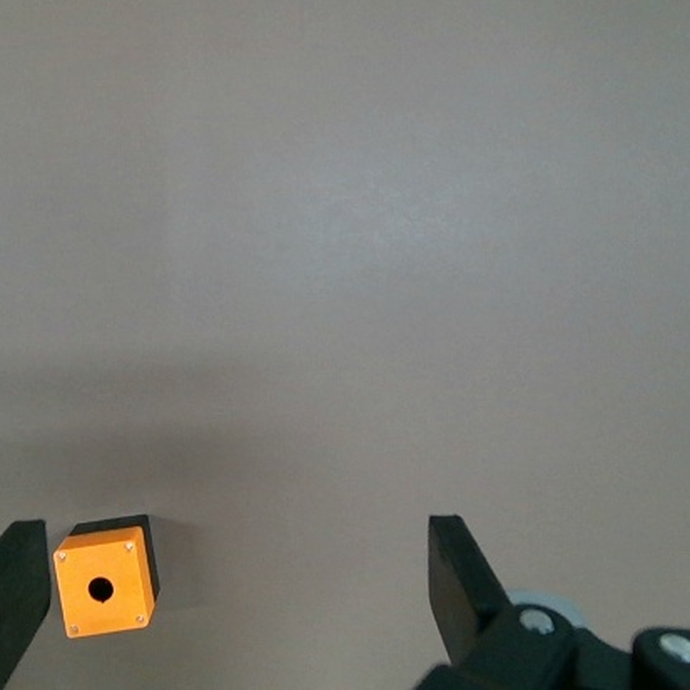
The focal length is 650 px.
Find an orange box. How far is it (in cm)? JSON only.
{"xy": [106, 575], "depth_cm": 55.0}
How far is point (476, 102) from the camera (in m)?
0.605
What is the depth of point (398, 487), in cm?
61.5
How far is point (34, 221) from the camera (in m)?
0.603
